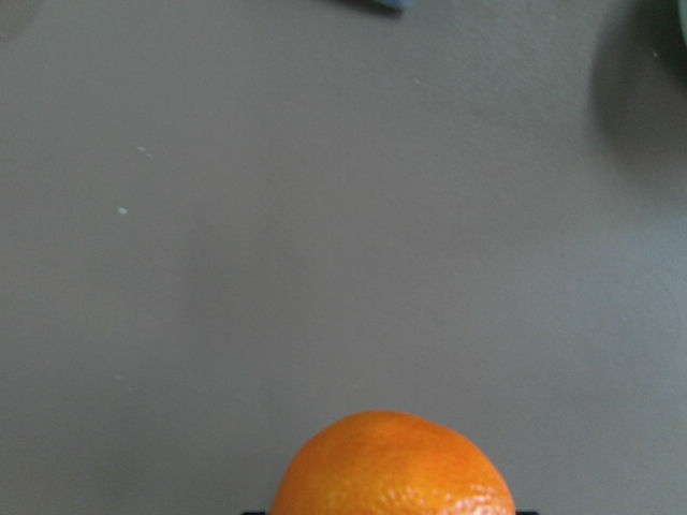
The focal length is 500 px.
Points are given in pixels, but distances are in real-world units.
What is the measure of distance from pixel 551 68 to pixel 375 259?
0.370 ft

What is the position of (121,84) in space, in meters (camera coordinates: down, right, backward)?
(-0.078, -0.101, -0.224)

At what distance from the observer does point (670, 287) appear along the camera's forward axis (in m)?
0.206

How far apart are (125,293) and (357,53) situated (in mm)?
147

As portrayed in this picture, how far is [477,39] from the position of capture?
0.714 ft

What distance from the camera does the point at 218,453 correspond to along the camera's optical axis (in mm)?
210

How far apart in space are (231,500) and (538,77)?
223 mm

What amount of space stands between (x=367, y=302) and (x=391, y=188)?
5.0 centimetres

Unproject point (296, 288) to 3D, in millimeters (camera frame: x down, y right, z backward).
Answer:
(14, -21, -214)

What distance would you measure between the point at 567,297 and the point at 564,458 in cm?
6.6

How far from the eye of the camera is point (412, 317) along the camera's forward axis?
0.211m

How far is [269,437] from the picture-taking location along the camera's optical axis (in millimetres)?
210

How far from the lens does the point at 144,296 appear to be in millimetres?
217

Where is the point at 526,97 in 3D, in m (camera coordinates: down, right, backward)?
(-0.069, 0.079, -0.215)

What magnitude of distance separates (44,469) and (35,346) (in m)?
0.053

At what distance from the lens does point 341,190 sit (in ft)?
0.709

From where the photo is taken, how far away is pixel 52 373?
0.216m

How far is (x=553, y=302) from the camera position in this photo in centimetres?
20.8
